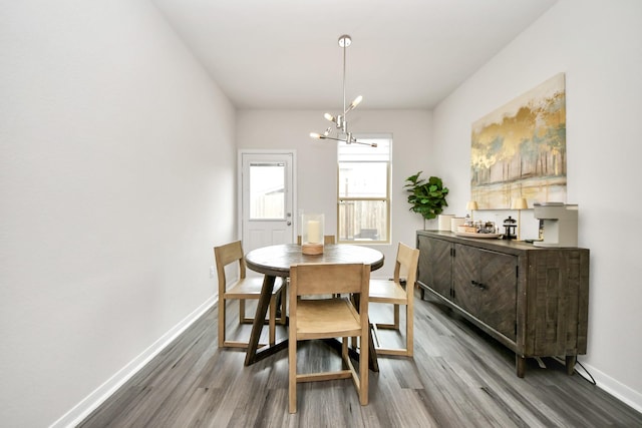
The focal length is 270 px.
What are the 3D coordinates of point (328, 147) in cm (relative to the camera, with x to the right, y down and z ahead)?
(12, -106, 434)

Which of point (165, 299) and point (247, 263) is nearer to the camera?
point (247, 263)

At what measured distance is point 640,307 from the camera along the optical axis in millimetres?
1564

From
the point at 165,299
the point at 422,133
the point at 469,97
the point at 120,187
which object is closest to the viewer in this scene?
the point at 120,187

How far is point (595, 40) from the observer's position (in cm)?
180

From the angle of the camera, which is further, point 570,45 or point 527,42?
point 527,42

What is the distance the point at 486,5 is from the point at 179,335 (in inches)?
149

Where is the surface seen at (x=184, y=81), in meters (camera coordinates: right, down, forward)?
(-1.34, -1.29, 2.64)

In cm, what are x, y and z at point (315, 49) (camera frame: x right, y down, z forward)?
(-6, -166, 272)

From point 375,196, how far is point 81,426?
396 cm

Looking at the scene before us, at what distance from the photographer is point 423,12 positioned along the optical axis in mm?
2207

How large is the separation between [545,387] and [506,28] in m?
2.85

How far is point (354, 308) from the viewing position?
6.21 ft

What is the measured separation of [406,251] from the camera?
7.43 ft

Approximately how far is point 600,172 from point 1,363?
10.9 feet

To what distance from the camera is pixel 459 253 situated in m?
2.54

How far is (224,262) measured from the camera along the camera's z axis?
221 cm

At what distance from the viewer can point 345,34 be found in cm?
247

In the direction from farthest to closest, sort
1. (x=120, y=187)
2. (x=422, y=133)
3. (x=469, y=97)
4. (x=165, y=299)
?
(x=422, y=133)
(x=469, y=97)
(x=165, y=299)
(x=120, y=187)

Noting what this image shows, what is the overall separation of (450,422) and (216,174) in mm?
3334

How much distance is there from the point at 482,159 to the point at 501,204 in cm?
61

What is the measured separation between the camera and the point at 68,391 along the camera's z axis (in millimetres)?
1392
